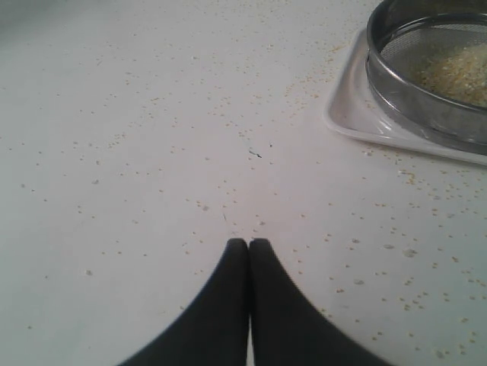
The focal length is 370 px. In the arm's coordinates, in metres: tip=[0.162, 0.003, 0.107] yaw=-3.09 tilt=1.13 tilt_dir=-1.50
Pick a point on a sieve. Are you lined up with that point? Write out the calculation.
Sieve: pixel (409, 32)
Where the gripper would land if lowered straight down: below the picture
Error right in the picture ≈ 0.172 m
Error up in the picture ≈ 0.319 m
Picture right, in the arm's axes = (cos(yaw), sin(yaw)) = (cos(-3.09), sin(-3.09)) = (-0.999, -0.052)
Picture up, in the arm's axes = (-sin(yaw), cos(yaw)) = (0.052, -0.999)
Move = error right · picture right + error up · picture up = 0.172 · (-0.999, -0.052) + 0.319 · (0.052, -0.999) = (-0.155, -0.328) m
New position = tip + move = (0.162, 0.003) + (-0.155, -0.328) = (0.007, -0.325) m
Distance to move = √((-0.155)² + (-0.328)²) = 0.363 m
Lined up (within 0.02 m)? 0.363 ≥ 0.02, so no
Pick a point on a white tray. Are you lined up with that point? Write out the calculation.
White tray: pixel (354, 114)
Where the gripper would land if lowered straight down: below the picture
Error right in the picture ≈ 0.096 m
Error up in the picture ≈ 0.212 m
Picture right, in the arm's axes = (cos(yaw), sin(yaw)) = (cos(-3.09), sin(-3.09)) = (-0.999, -0.052)
Picture up, in the arm's axes = (-sin(yaw), cos(yaw)) = (0.052, -0.999)
Move = error right · picture right + error up · picture up = 0.096 · (-0.999, -0.052) + 0.212 · (0.052, -0.999) = (-0.085, -0.217) m
New position = tip + move = (0.162, 0.003) + (-0.085, -0.217) = (0.077, -0.214) m
Distance to move = √((-0.085)² + (-0.217)²) = 0.233 m
Lined up (within 0.02 m)? 0.233 ≥ 0.02, so no
